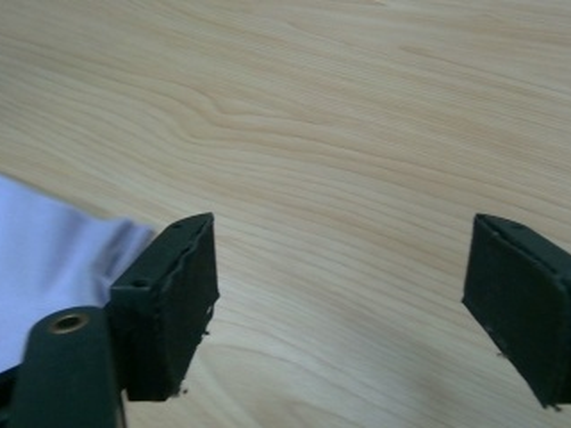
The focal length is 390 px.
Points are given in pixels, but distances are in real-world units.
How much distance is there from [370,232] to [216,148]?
9.9cm

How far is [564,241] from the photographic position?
15.1 centimetres

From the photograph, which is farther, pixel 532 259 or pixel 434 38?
pixel 434 38

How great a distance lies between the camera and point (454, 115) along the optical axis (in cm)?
20.6

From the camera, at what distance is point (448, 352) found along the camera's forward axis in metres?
0.132

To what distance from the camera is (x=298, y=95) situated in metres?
0.235

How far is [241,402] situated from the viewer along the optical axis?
13.2cm

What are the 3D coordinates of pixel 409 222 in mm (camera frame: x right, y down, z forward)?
(54, 4, 167)

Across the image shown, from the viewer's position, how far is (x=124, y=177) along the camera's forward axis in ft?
0.691

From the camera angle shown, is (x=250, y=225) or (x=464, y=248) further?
(x=250, y=225)

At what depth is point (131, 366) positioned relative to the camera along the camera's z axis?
68 millimetres

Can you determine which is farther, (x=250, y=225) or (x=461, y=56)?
(x=461, y=56)

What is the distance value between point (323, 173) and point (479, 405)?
0.117 meters

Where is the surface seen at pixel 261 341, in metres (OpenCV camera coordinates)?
(-0.009, 0.047, 0.144)

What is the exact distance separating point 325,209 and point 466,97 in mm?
112

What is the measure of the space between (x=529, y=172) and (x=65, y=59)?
1.060 ft

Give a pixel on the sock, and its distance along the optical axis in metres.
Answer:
(11, 259), 0.181 metres

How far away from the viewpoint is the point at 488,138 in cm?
19.2
